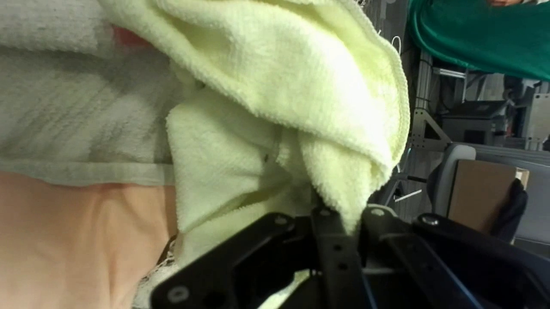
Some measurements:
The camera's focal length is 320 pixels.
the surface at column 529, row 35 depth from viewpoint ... 1.86 m
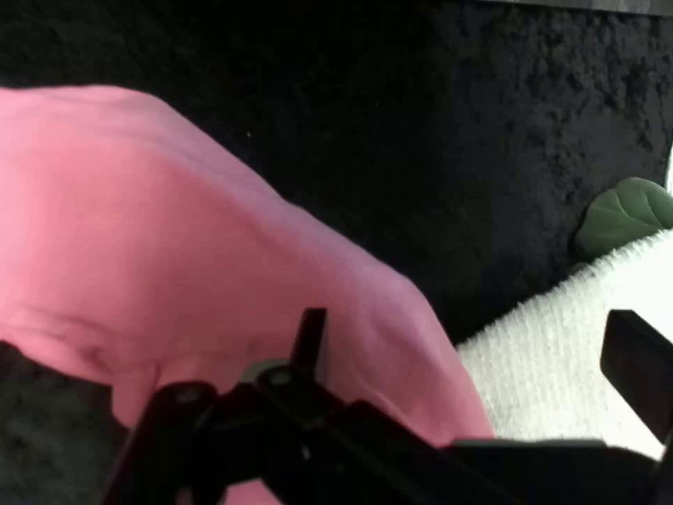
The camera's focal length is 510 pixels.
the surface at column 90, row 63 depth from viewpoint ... 0.22 m
